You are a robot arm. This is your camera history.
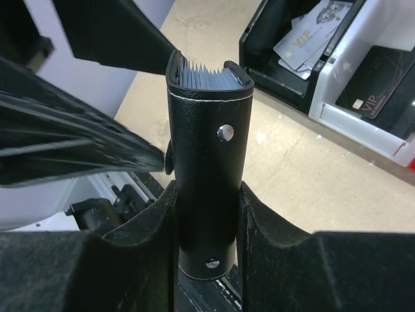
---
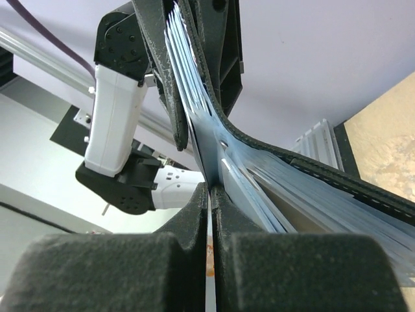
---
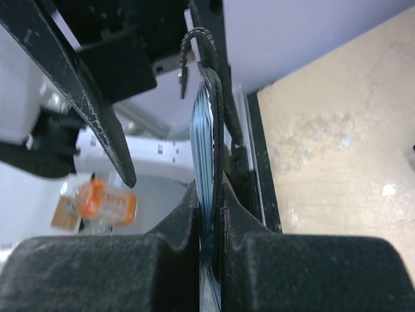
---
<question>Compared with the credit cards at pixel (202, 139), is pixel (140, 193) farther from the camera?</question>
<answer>Yes</answer>
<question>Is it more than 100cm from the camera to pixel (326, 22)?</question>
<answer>No</answer>
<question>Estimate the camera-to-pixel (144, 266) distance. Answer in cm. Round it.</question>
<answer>Around 3cm</answer>
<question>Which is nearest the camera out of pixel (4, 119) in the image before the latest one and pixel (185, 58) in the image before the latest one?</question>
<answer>Pixel (185, 58) in the image before the latest one</answer>
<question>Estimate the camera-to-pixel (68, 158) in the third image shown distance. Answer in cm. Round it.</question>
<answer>Around 37cm</answer>
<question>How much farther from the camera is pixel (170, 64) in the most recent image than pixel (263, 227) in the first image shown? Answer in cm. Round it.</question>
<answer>12cm</answer>
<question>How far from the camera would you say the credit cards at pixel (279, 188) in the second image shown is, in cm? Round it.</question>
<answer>Around 10cm</answer>
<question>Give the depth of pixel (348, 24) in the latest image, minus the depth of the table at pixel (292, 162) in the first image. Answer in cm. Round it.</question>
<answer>18cm</answer>
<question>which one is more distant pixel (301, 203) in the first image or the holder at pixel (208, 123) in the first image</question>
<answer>Pixel (301, 203) in the first image</answer>
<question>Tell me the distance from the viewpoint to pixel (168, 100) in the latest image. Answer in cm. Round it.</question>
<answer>Around 73cm</answer>
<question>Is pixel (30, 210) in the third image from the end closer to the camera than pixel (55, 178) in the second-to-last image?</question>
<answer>Yes</answer>
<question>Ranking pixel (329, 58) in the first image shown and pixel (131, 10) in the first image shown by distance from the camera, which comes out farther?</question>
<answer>Pixel (329, 58) in the first image shown</answer>
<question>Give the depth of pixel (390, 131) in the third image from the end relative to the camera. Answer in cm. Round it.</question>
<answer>Around 29cm</answer>
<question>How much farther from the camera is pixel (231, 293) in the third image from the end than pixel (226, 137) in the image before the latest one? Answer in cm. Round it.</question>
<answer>28cm</answer>
